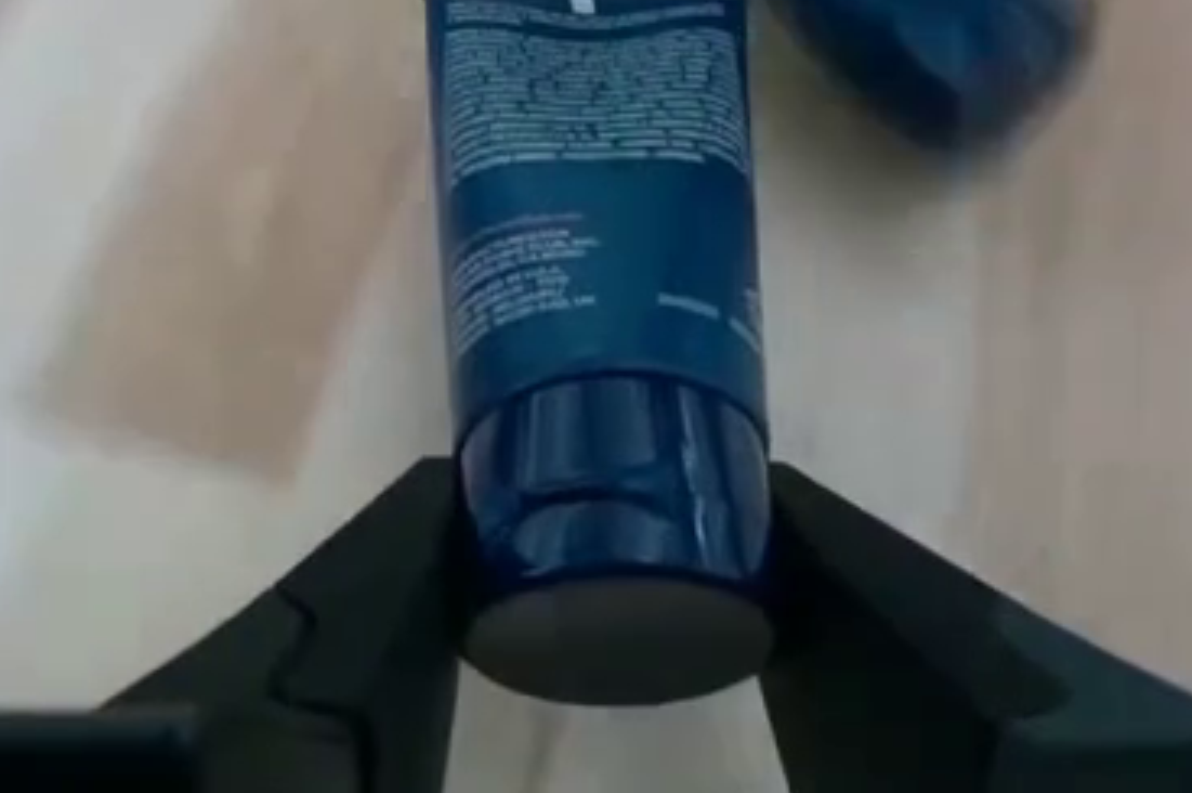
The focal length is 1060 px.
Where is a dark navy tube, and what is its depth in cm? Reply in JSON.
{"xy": [586, 69], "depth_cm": 11.7}
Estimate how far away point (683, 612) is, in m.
0.09
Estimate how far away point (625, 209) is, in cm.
10.5
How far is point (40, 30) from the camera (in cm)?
20.2
